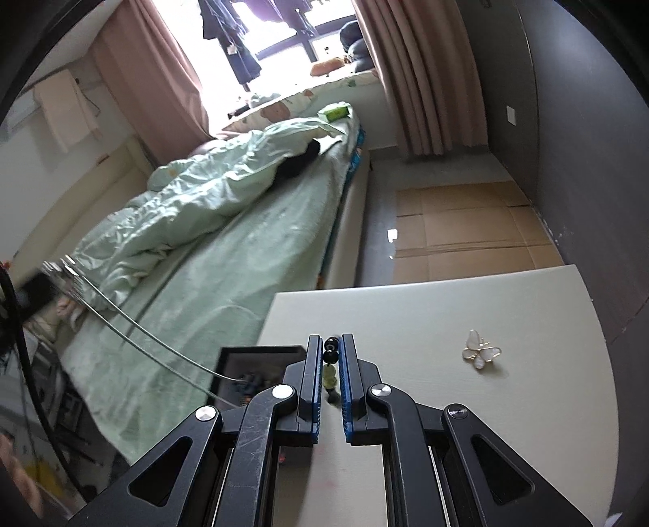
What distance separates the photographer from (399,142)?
1309mm

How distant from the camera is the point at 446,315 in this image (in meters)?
0.250

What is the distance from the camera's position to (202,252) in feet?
1.869

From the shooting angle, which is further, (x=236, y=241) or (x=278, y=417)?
(x=236, y=241)

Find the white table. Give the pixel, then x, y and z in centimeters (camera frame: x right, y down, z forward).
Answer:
(406, 316), at (8.7, 4.2, 26.8)

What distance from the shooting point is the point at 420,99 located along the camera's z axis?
1.050m

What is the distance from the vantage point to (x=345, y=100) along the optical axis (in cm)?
125.6

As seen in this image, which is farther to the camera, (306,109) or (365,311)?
(306,109)

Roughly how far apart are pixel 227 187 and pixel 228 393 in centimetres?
58.1

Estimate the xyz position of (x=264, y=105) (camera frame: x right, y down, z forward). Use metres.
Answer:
(-0.448, -1.215, 1.406)

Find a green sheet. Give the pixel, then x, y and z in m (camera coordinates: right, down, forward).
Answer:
(227, 283), at (-0.184, 0.009, 0.433)

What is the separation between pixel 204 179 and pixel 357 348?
41.36 inches

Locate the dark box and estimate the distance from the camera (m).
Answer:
[252, 365], 0.260 m

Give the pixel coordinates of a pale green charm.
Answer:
(331, 359)

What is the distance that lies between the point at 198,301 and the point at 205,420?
1.397ft

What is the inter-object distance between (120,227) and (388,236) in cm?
127.9

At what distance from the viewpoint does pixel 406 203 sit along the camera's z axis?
113.9cm

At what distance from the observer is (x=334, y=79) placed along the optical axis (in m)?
1.188

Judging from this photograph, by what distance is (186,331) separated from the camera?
383mm

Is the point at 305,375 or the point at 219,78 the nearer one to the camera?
the point at 305,375

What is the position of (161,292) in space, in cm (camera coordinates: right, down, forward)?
(-41.8, 3.3, 52.8)
